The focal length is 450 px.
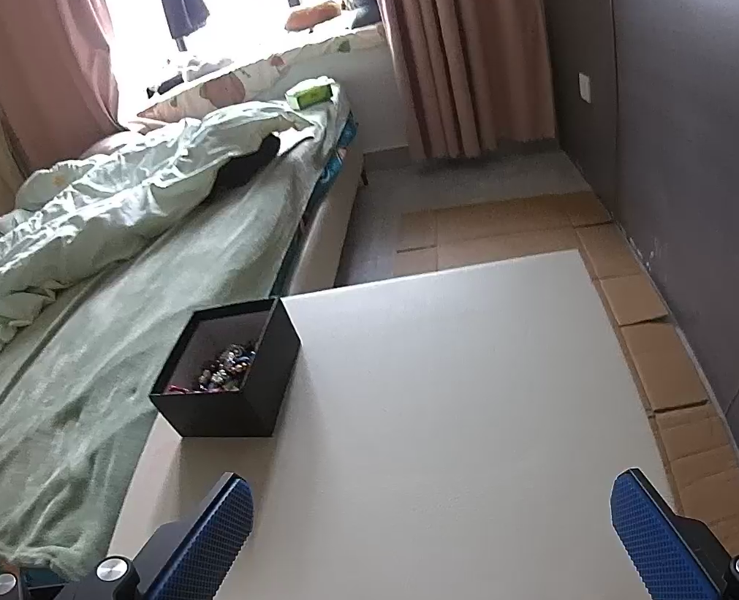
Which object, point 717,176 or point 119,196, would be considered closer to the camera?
point 717,176

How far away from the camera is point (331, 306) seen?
0.478m

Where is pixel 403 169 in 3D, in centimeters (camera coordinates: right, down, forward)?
(13.3, -56.2, 188.0)

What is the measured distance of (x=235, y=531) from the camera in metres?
0.097

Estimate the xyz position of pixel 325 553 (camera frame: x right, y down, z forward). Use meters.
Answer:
(-0.034, 0.165, 0.262)

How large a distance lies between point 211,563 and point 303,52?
1909 mm

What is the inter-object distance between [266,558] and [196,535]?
0.229 metres

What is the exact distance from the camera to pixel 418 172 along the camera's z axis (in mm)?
1816

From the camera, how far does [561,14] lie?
4.014 feet

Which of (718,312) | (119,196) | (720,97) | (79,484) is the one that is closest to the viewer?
(79,484)

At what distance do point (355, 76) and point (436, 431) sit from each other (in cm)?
170.4

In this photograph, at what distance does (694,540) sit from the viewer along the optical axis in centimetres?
6.1

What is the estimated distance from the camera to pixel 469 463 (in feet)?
0.942

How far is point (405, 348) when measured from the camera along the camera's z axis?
0.398m

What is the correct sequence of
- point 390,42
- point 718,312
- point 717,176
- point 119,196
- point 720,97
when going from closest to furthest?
1. point 720,97
2. point 717,176
3. point 718,312
4. point 119,196
5. point 390,42

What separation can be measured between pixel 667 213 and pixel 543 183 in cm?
71.1

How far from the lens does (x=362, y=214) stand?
1643 millimetres

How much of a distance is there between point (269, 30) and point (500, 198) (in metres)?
1.797

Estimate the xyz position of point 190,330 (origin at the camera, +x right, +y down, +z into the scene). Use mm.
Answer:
(-181, 27, 428)

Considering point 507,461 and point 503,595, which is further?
point 507,461

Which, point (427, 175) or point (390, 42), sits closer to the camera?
point (390, 42)

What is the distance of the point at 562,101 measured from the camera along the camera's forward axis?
1.506 m

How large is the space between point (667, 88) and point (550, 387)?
779 millimetres
